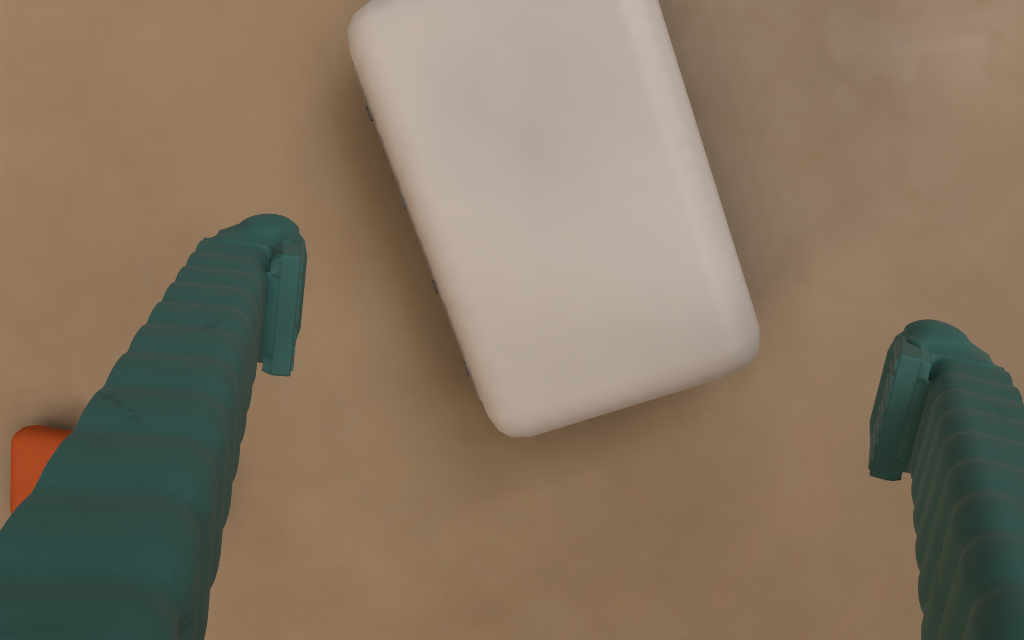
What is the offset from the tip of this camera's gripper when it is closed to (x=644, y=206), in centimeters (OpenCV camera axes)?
(2.6, -4.8, 4.1)

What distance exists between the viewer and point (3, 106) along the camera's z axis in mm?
440

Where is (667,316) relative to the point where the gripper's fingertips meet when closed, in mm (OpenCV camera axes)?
(36, -6, 50)

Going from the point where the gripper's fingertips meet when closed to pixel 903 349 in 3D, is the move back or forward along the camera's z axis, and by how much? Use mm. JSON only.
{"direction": "back", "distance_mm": 43}

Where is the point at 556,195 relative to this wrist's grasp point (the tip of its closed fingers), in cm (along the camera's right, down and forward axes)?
(-0.8, -5.3, 4.3)

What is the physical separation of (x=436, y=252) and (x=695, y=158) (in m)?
0.108

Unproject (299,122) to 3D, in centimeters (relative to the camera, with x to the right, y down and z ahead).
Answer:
(-10.2, -9.5, 42.8)

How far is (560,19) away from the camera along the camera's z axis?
1.082ft

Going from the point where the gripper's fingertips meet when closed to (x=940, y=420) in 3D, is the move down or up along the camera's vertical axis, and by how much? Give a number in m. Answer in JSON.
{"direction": "down", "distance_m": 0.019}

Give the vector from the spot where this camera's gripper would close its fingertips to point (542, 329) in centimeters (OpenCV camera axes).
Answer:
(-1.3, -0.1, 5.6)

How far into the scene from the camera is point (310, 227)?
440mm

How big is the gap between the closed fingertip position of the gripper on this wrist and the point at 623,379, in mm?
64

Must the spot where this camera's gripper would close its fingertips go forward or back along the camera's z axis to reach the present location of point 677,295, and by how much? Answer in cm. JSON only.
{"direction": "forward", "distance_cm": 4.7}

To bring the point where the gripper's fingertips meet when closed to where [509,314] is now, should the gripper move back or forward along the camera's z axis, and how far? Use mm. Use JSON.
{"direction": "forward", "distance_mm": 56}

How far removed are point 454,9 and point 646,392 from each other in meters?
0.167

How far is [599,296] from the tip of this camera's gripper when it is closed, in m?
0.053

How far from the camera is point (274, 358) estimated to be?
0.269m

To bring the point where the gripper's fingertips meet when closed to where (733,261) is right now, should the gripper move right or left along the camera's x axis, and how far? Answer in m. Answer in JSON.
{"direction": "right", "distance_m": 0.062}

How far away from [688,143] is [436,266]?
0.361 ft

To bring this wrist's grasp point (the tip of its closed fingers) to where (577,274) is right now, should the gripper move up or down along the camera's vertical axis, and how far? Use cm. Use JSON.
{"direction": "up", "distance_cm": 2.3}
